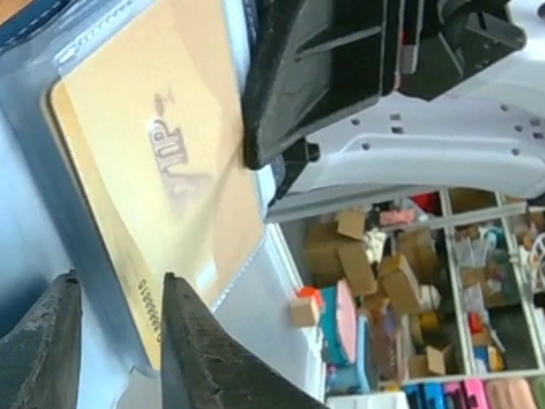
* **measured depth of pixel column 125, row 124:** 139 millimeters
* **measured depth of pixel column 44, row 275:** 134 millimeters
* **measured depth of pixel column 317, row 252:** 4609 millimeters
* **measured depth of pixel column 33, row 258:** 129 millimeters
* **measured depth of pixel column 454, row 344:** 4873 millimeters
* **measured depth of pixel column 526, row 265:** 5147 millimeters
